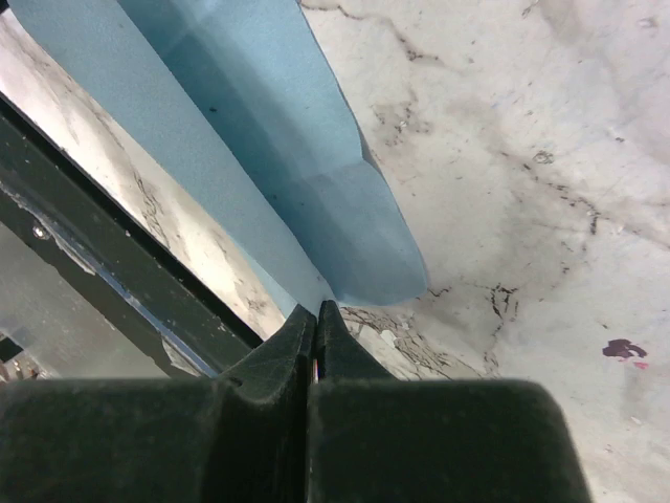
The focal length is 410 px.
Does the spot at pixel <308, 171> or the spot at pixel <30, 75> sit farther from the camera?
(a) the spot at pixel <30, 75>
(b) the spot at pixel <308, 171>
Answer:
a
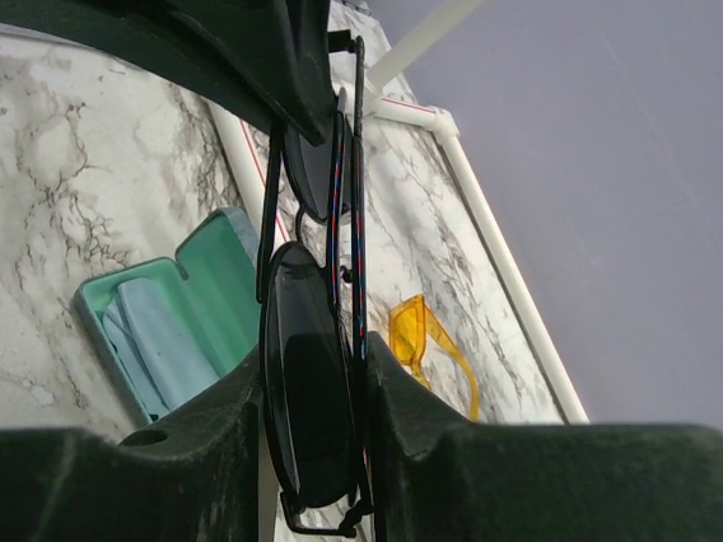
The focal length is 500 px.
Does the spot at pixel <424, 117> or the spot at pixel <365, 426> sit farther from the camera?
(a) the spot at pixel <424, 117>
(b) the spot at pixel <365, 426>
Answer:
a
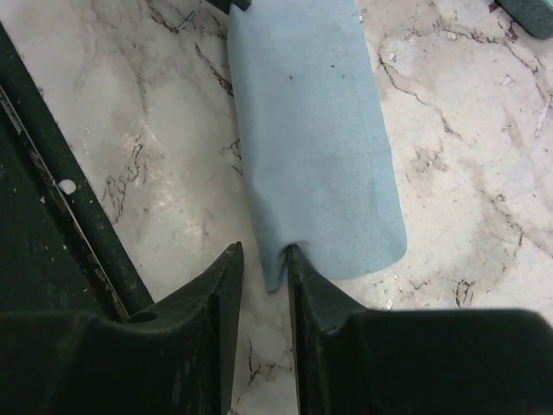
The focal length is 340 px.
Does the spot at pixel <272, 145> or the spot at pixel <211, 371> sit farther from the camera?
(a) the spot at pixel <211, 371>
(b) the spot at pixel <272, 145>
Answer:
b
